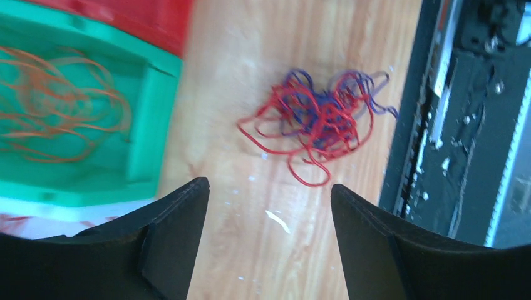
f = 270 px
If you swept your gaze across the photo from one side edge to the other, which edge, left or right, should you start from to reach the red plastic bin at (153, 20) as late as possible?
Right.
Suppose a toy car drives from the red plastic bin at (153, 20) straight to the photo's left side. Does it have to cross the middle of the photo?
No.
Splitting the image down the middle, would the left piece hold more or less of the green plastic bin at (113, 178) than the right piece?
More.
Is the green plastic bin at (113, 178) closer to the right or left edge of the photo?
Left.
